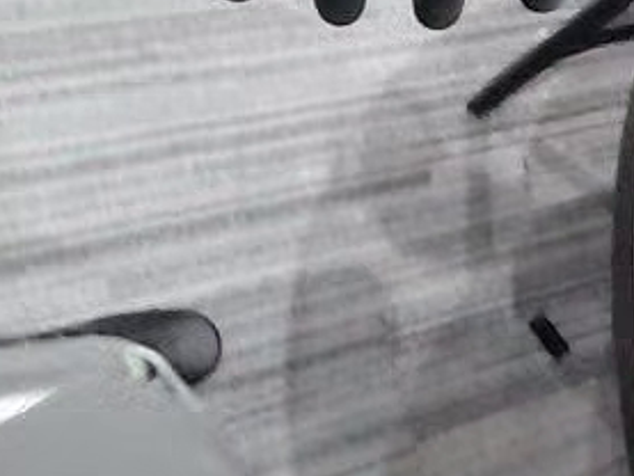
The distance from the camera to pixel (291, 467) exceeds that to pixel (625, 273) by 34 centimetres.
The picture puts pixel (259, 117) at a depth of 62 centimetres.
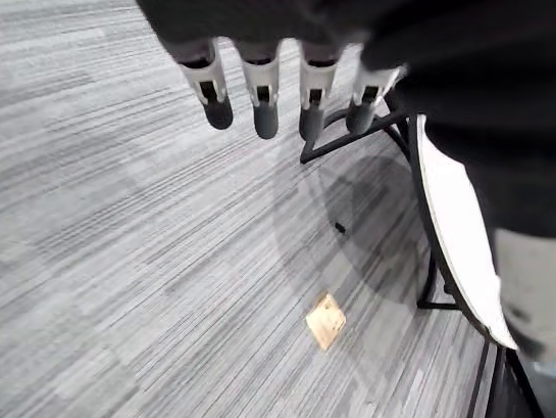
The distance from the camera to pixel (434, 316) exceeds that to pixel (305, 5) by 96 centimetres.
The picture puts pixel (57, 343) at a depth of 43 centimetres.
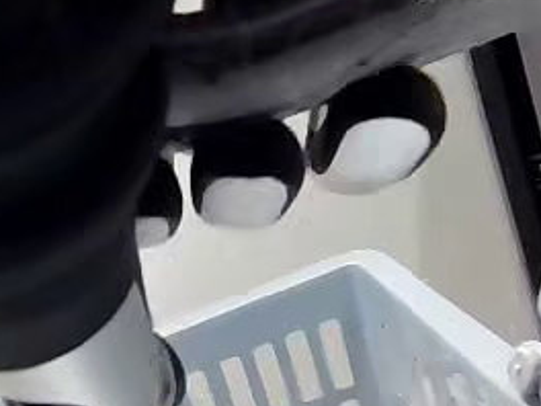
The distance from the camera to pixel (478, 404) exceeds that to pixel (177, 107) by 12 centimetres.
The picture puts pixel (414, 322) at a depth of 23 centimetres.
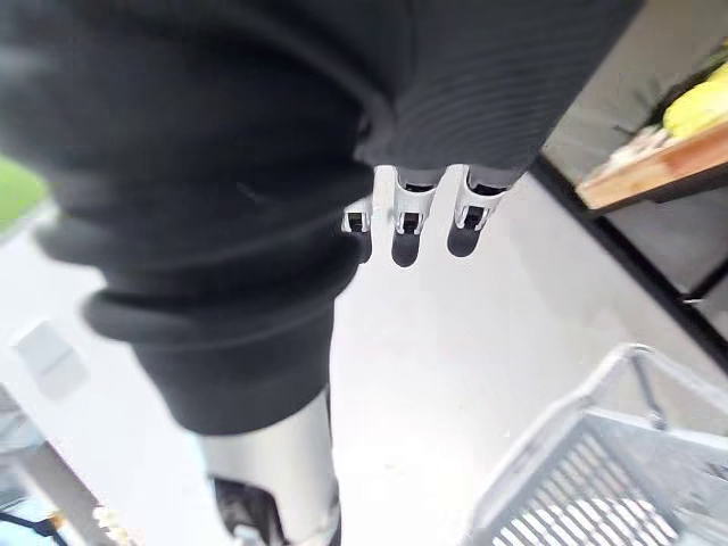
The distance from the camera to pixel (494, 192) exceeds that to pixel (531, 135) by 6 centimetres.
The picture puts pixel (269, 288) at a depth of 6 centimetres.
